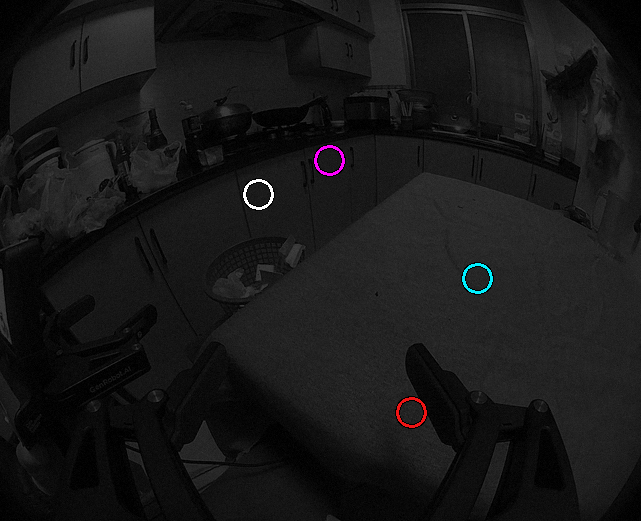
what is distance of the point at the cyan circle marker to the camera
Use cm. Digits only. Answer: 25.5
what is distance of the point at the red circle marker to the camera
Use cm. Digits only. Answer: 14.7
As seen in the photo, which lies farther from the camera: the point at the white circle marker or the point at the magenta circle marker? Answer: point at the magenta circle marker
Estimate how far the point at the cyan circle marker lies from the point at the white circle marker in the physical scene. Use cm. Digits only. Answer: 85.9
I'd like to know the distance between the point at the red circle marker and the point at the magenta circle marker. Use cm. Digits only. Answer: 127.4
